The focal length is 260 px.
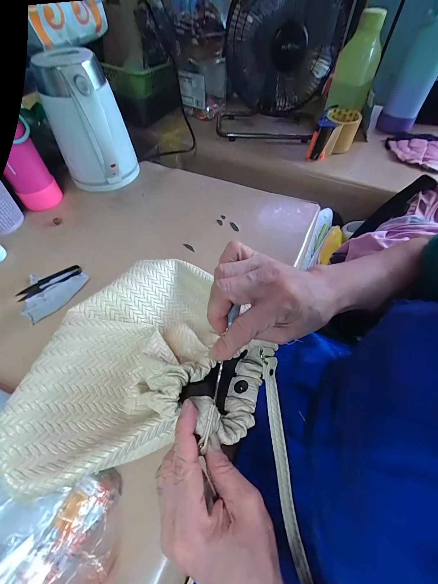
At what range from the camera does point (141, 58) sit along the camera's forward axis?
29.82 inches

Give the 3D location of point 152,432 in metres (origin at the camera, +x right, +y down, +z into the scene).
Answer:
(-0.058, 0.124, 0.234)

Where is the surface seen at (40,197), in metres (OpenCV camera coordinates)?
(-0.354, -0.188, 0.525)

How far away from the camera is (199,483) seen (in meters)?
0.184

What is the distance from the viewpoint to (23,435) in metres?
0.223

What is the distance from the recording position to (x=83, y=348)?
26.9 centimetres

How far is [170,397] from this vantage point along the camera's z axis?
21.7 centimetres

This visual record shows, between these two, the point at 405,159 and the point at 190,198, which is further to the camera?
the point at 405,159

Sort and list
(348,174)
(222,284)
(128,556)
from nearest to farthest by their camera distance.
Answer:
1. (222,284)
2. (128,556)
3. (348,174)

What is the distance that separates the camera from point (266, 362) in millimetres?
307

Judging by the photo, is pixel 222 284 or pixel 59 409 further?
pixel 59 409

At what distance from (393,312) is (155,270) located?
286 mm

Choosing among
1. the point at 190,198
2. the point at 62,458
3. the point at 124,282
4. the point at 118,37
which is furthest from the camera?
the point at 118,37

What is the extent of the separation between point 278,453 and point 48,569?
0.234 m

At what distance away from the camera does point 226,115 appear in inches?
32.90

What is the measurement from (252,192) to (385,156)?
0.411m

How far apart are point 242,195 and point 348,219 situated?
0.981ft

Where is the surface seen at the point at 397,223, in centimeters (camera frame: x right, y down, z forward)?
(33.0, -12.8, 49.0)

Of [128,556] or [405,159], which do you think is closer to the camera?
[128,556]

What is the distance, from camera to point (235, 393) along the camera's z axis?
12.02 inches

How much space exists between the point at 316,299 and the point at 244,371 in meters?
0.146

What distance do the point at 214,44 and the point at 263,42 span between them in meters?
0.159

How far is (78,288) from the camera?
428 millimetres
